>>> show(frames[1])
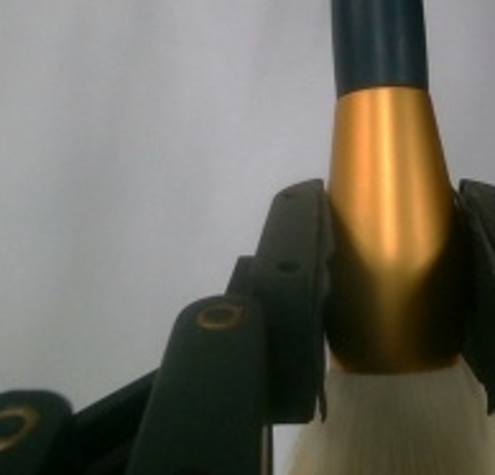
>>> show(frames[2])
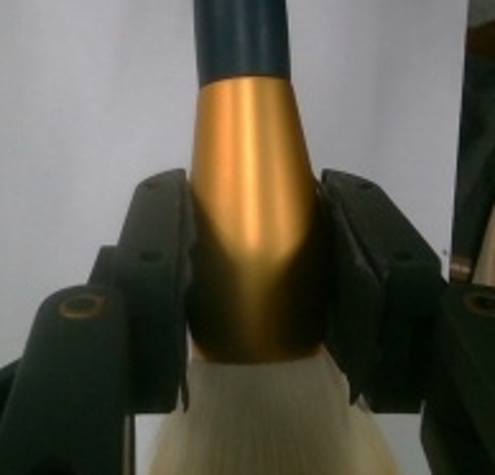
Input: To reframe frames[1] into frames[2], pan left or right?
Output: right
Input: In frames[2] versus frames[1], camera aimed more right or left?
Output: right
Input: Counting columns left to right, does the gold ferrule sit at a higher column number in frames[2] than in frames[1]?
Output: no
